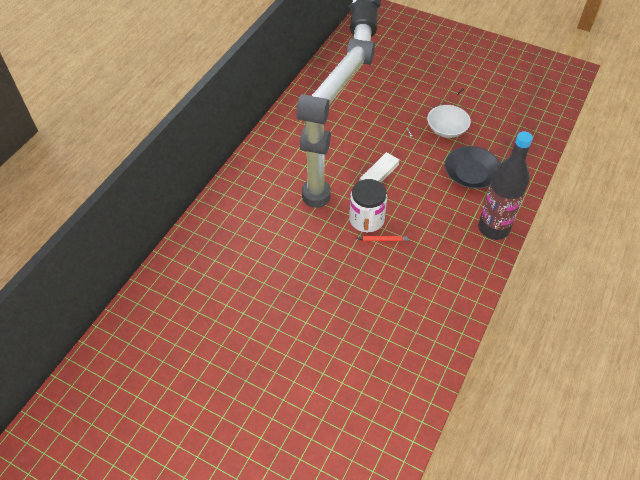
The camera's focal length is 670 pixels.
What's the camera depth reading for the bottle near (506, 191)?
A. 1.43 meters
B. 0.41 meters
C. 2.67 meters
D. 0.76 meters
A
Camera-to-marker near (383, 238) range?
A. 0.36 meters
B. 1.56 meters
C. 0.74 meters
B
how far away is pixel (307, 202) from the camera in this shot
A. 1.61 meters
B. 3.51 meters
A
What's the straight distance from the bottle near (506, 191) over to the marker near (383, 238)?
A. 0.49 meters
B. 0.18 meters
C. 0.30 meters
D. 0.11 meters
C
